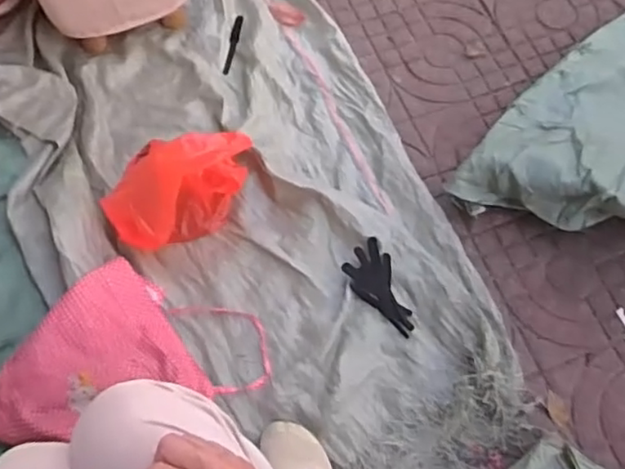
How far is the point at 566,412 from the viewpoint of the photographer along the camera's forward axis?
0.907 metres

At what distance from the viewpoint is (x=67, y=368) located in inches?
34.18

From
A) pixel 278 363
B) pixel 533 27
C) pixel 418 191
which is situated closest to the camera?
pixel 278 363

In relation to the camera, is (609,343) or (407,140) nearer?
(609,343)

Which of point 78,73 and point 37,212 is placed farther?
point 78,73

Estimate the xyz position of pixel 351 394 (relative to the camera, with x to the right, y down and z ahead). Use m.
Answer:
(0.057, 0.230, 0.917)

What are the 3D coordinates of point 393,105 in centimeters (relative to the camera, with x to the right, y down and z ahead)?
(14.5, -23.1, 113.4)

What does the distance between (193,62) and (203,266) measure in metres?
0.383

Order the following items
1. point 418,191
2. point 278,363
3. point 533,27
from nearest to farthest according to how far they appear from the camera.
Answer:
1. point 278,363
2. point 418,191
3. point 533,27

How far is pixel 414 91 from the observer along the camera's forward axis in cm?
114.4

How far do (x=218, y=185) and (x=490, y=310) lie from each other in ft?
1.509

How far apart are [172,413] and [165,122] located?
0.690 metres

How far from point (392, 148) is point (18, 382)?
0.660 m

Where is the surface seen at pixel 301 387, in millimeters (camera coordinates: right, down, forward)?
(-16, 221, 920)

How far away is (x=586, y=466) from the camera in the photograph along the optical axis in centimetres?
84.5

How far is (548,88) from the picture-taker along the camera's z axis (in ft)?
3.551

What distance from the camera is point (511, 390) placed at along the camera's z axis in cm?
89.9

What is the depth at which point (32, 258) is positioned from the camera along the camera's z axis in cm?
98.6

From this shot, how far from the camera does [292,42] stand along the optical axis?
1174 millimetres

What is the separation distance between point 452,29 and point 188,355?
755 mm

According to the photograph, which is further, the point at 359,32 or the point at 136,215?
the point at 359,32

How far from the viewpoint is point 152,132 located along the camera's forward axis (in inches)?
43.63

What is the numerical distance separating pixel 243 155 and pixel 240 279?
0.678 ft
